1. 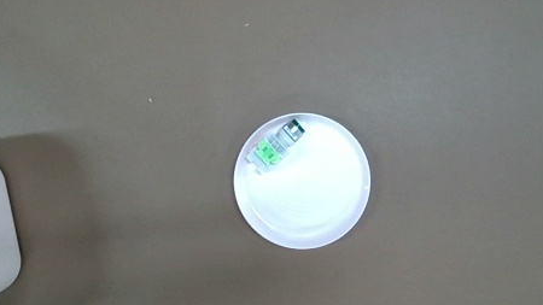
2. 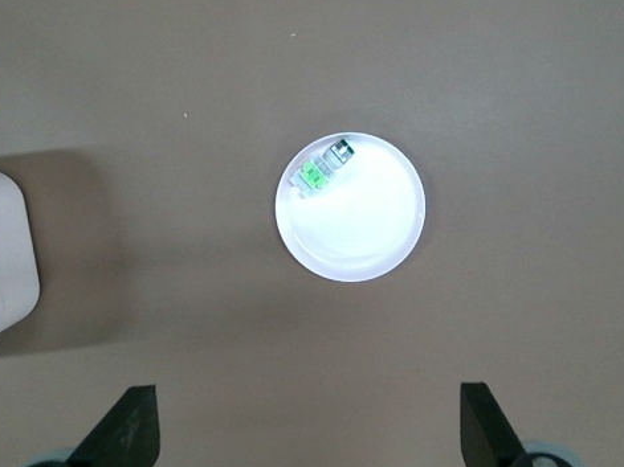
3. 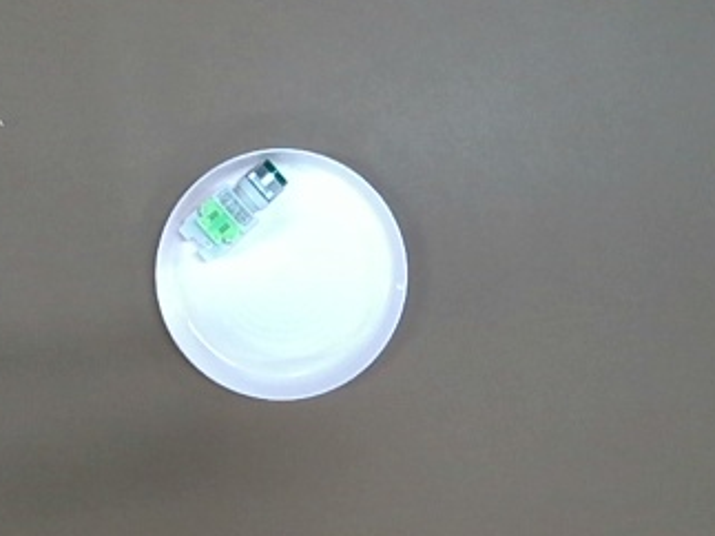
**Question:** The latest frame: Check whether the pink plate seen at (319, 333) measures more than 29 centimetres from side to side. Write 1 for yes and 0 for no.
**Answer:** 0

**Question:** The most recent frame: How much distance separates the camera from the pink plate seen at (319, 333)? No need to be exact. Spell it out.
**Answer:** sixty-four centimetres

